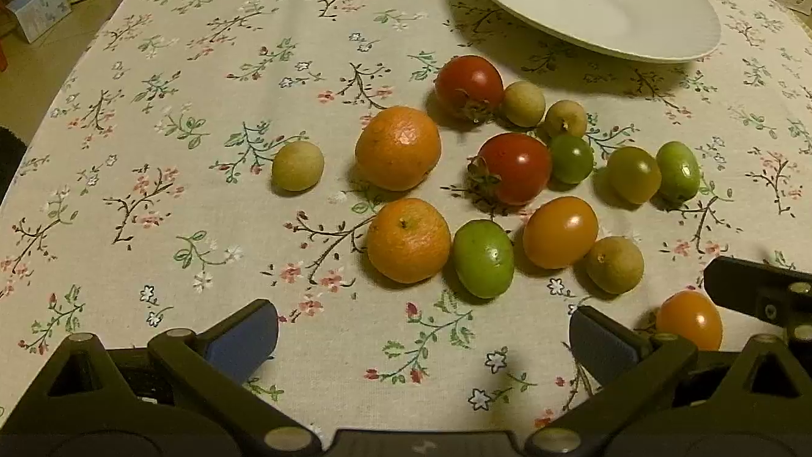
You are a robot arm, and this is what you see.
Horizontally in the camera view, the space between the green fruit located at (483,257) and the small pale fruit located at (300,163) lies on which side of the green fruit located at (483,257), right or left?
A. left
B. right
A
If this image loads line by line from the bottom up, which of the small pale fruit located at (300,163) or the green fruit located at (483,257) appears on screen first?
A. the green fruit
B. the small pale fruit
A
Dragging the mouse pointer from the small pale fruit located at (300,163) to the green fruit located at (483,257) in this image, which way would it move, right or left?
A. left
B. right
B
